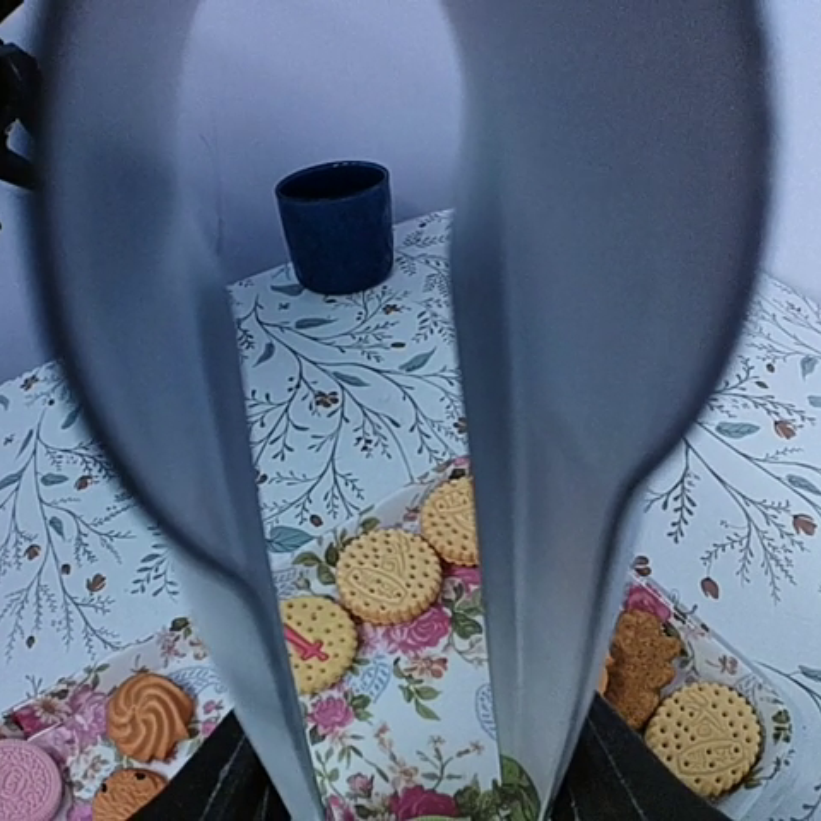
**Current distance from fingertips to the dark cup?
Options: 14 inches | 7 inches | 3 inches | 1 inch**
14 inches

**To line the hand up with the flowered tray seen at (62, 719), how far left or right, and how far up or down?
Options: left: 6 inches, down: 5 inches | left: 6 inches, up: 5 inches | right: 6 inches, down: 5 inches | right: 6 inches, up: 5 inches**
left: 6 inches, down: 5 inches

